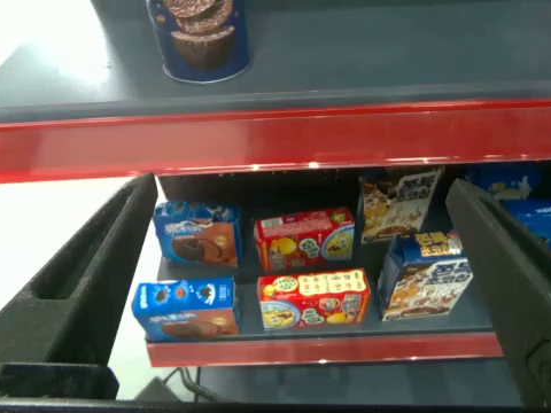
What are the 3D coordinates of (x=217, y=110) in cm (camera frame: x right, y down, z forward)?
(-3.9, -6.4, 24.9)

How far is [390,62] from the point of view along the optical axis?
269 millimetres

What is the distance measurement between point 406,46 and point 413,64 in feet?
0.09

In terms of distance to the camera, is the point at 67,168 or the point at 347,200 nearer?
the point at 67,168

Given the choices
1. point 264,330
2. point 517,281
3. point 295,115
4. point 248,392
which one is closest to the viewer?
point 517,281

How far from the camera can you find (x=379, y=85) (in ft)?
0.82

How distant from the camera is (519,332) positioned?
0.298 ft

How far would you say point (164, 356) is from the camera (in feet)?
1.84

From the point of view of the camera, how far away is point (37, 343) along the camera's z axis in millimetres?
68

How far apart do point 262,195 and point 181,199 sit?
0.14 meters

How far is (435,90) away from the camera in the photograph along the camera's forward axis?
0.24 metres

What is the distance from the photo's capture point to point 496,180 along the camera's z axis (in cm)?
56.6

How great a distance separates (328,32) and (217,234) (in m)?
0.37

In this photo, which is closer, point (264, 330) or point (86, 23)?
point (86, 23)

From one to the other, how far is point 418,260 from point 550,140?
9.05 inches

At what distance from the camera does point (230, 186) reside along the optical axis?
66.6 centimetres

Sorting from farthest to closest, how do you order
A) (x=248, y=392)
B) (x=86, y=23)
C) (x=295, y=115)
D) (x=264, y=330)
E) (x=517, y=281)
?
1. (x=248, y=392)
2. (x=264, y=330)
3. (x=86, y=23)
4. (x=295, y=115)
5. (x=517, y=281)

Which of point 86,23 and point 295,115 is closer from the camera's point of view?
point 295,115

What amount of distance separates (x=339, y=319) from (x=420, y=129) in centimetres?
36.8

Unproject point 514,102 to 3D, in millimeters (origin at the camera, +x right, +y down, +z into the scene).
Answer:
(153, -67, 241)

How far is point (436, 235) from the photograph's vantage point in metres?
0.48

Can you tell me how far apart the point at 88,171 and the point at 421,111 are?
0.23m

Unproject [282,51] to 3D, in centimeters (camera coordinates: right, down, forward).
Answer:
(0.6, -11.8, 28.6)
